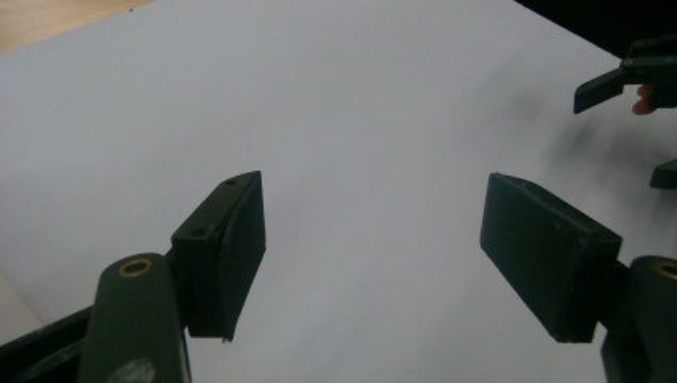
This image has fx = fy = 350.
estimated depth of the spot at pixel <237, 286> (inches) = 3.1
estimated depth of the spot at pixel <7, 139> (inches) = 9.1
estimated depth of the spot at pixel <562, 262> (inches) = 2.9
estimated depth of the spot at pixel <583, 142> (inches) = 13.2
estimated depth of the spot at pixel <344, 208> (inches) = 9.8
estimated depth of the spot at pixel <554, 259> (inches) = 3.0
